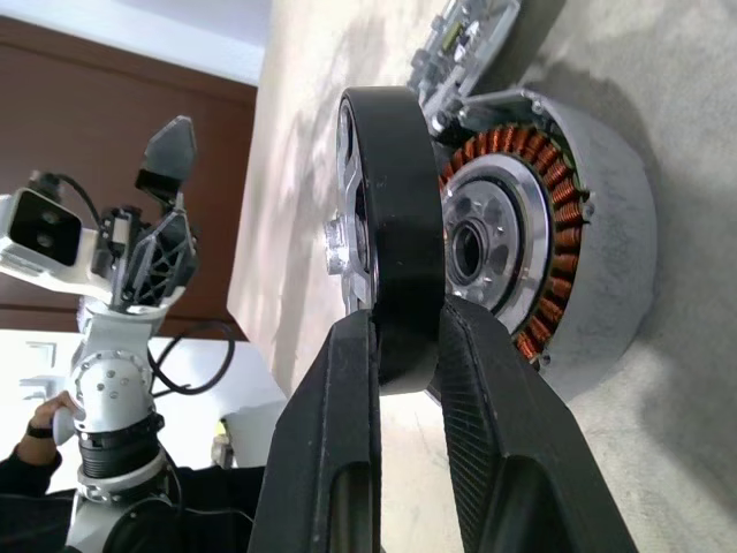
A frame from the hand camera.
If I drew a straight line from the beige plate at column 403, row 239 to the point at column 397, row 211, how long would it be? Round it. Beige plate not found.
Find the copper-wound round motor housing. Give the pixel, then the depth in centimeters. column 575, row 254, 11 cm
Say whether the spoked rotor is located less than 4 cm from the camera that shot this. No.
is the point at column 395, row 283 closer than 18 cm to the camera Yes.
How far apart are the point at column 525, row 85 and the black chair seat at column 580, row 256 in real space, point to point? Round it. Not in frame.
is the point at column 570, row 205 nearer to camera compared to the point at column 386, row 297 No.
